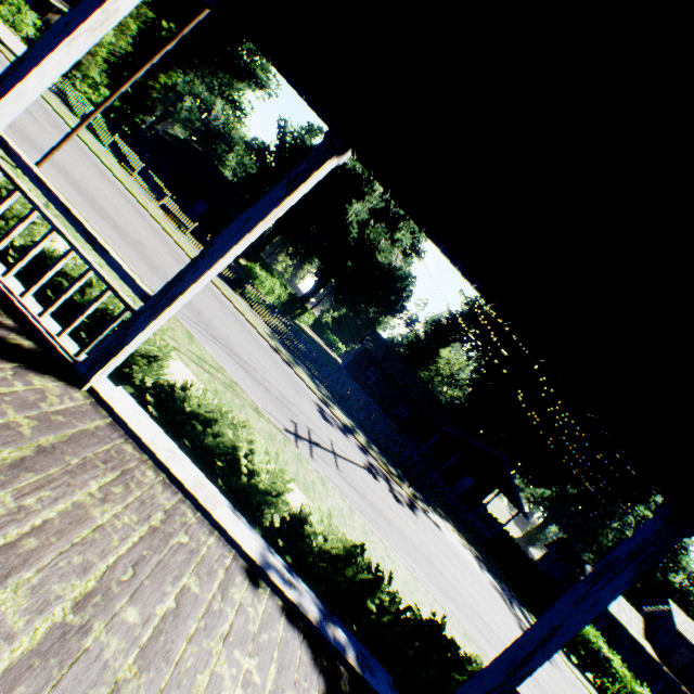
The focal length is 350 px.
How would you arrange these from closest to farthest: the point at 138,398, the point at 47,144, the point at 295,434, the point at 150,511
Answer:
the point at 150,511
the point at 138,398
the point at 295,434
the point at 47,144

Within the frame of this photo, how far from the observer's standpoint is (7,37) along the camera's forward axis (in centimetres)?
2434

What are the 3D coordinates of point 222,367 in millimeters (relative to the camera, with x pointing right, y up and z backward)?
(-3525, -570, -9852)

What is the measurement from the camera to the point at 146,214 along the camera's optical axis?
18.1 meters

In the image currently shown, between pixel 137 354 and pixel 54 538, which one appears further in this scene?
pixel 137 354

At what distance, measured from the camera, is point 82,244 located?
8266mm

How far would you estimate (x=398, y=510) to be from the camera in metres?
14.7

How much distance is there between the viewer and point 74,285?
11.1 ft

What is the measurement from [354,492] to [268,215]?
10235mm

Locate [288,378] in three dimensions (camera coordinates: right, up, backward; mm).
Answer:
(-2732, -1507, -16344)

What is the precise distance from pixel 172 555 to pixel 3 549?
3.73 ft

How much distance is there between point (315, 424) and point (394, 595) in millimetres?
8273

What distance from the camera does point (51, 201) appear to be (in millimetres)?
3359

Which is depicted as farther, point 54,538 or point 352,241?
point 352,241

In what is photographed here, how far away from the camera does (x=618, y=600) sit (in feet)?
125

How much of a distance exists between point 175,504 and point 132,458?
0.58 metres

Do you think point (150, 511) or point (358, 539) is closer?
point (150, 511)

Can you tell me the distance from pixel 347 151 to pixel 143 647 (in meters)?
4.15

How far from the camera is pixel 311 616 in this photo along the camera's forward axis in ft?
11.4

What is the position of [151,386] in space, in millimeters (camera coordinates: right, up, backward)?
(-3263, -660, -5785)

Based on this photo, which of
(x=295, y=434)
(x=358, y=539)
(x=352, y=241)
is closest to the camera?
(x=358, y=539)

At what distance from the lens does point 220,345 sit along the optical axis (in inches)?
456

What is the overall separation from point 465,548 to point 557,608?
2091cm
